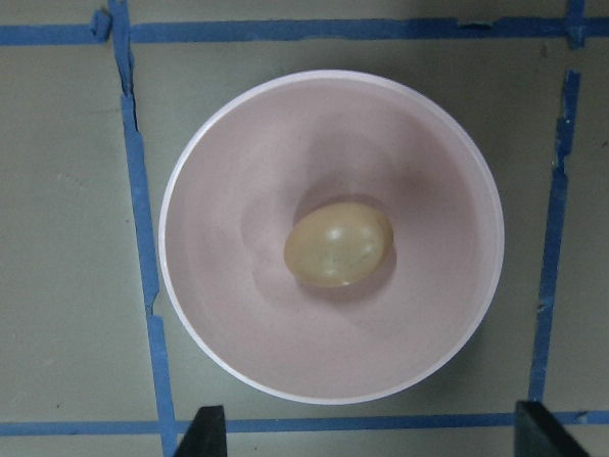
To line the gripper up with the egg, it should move 8 mm left and 50 mm up.
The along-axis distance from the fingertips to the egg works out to 83 mm.
